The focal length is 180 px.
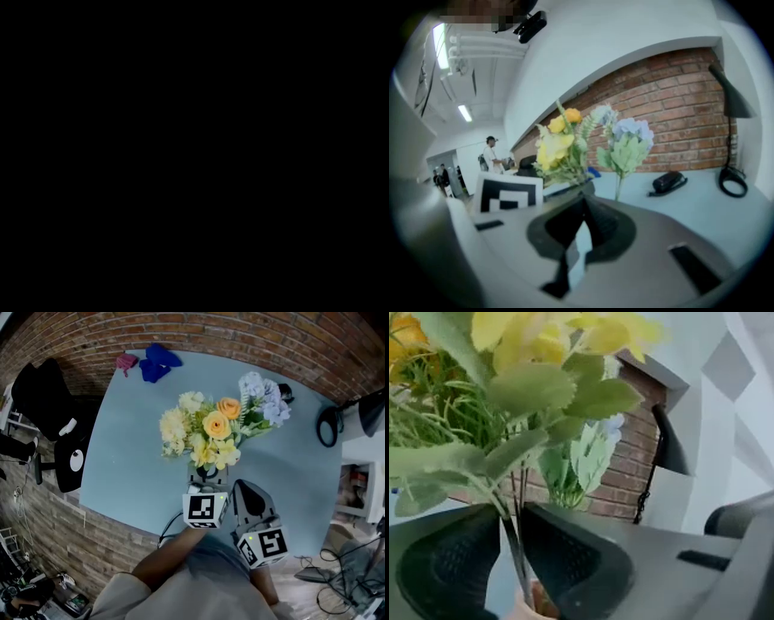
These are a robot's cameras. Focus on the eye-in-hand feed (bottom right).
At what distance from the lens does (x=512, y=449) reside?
0.304 ft

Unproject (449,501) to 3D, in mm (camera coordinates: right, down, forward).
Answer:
(-371, 128, 431)

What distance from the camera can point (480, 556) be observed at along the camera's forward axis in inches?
2.90

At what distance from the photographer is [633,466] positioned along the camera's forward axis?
2.587ft

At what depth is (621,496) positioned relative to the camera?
2.553 ft

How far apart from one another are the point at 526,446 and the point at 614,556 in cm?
6.7

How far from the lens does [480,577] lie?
77 millimetres

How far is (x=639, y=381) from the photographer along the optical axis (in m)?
0.762

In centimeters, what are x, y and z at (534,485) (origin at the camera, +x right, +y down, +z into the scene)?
(-14.9, 6.9, 58.2)

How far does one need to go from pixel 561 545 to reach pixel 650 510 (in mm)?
840

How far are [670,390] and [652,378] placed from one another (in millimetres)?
110

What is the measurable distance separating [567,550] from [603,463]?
0.127 meters

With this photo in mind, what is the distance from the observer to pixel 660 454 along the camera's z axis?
1.954 feet

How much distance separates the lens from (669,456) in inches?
22.60

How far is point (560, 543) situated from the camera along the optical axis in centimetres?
8.2

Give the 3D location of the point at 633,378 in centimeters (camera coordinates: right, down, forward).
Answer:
(24.5, -36.4, 74.3)
